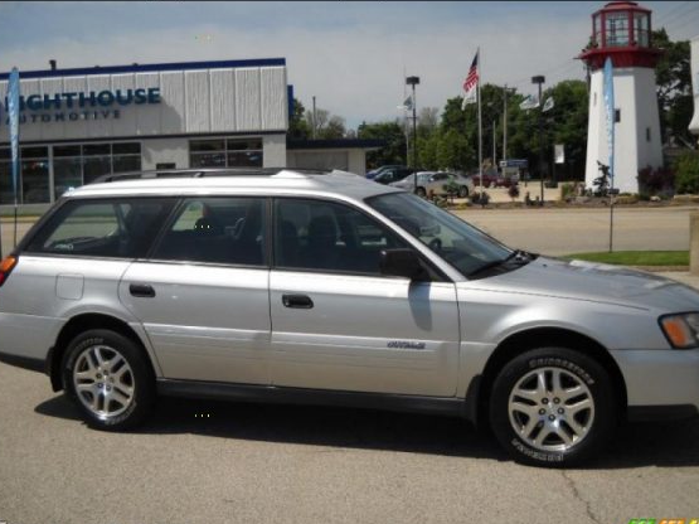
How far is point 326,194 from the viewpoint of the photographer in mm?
5750

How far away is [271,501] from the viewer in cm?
474

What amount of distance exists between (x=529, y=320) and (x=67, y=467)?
2.97 meters

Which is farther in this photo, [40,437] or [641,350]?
[40,437]

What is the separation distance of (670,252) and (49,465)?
12970 millimetres

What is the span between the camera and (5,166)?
41612 mm

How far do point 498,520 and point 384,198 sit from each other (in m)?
2.45

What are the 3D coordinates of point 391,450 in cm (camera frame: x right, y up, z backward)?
(27, -123, -562)

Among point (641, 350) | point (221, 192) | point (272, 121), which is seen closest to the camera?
point (641, 350)

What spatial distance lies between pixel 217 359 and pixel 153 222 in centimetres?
112

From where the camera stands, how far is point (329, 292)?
17.9 ft

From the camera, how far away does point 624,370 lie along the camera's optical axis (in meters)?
5.00

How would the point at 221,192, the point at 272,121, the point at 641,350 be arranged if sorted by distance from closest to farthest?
the point at 641,350
the point at 221,192
the point at 272,121

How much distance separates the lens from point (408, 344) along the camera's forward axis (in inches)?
208

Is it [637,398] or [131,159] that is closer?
[637,398]

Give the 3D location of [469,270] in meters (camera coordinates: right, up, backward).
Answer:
(0.75, -0.05, -5.46)

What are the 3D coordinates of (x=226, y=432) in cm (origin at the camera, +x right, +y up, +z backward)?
(-87, -120, -608)

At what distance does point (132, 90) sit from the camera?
129ft

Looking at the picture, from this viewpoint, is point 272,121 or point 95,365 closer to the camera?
point 95,365

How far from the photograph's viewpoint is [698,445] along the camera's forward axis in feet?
18.1

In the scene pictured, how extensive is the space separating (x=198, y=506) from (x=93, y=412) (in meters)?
1.67

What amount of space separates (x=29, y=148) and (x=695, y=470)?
40.2 meters

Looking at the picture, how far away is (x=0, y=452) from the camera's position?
18.6 ft
